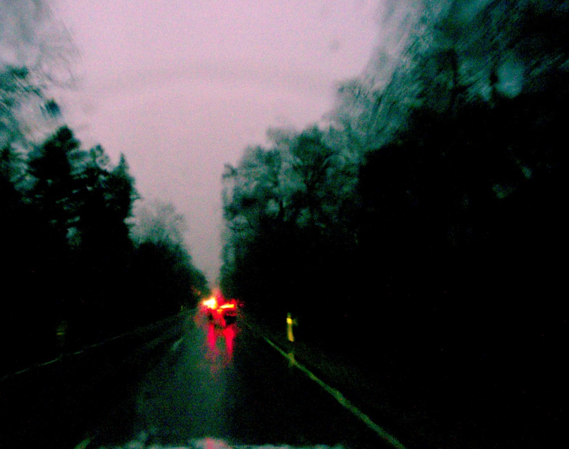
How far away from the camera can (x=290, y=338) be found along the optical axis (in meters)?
14.2

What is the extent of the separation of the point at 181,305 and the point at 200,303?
36.4 m

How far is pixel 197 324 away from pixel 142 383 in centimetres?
2042

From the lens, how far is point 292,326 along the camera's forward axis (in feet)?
46.9

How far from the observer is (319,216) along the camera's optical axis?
1353 inches

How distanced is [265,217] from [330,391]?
3575 centimetres

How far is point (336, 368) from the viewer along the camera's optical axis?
889 cm

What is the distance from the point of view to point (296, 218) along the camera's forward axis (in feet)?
131

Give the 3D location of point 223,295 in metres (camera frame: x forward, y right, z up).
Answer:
(27.10, -4.24, -4.83)

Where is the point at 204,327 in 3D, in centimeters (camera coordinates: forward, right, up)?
(2631, -545, -696)

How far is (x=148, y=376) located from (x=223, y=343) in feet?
65.4

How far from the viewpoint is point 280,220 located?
4050 cm

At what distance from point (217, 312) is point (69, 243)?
1550 centimetres

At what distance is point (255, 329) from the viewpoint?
20.0 m

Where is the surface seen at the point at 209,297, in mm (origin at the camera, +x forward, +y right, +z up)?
(26865, -5172, -4962)

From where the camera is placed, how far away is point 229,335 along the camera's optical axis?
26511 mm

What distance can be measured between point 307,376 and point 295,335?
647 cm

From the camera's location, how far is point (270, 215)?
42099mm
